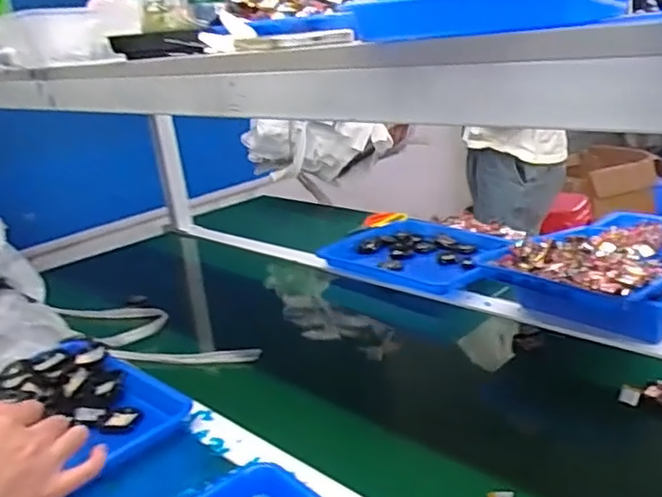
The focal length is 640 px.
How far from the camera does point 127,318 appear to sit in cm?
111.0

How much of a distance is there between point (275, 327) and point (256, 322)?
0.053m

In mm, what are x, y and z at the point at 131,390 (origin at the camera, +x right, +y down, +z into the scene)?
(-242, 172, 828)

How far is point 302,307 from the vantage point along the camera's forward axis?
5.191ft

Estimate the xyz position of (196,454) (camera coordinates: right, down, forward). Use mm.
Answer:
(-143, 221, 724)

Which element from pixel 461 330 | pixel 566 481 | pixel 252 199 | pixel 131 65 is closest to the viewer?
pixel 131 65

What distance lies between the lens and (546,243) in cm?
91.7

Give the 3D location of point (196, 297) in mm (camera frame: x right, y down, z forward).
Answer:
(-323, 117, 1613)

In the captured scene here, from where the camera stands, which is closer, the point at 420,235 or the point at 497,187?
the point at 420,235

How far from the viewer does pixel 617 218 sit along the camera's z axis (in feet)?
3.512

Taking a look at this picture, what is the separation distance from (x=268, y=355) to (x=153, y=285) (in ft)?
1.201

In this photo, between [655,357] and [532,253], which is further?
[532,253]

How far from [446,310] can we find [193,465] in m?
0.467

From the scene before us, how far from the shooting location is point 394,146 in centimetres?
145.1

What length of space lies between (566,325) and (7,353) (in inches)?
30.01

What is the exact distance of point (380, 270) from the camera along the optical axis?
1100mm

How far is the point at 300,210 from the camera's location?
5.856 ft

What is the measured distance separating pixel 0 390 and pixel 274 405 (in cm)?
36.2

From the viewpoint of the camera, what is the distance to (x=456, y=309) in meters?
0.998

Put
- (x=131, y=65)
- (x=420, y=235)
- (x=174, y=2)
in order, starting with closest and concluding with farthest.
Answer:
1. (x=131, y=65)
2. (x=174, y=2)
3. (x=420, y=235)

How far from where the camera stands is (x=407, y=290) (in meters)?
1.042

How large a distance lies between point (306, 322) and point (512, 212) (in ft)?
1.867

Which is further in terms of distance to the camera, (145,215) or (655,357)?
(145,215)
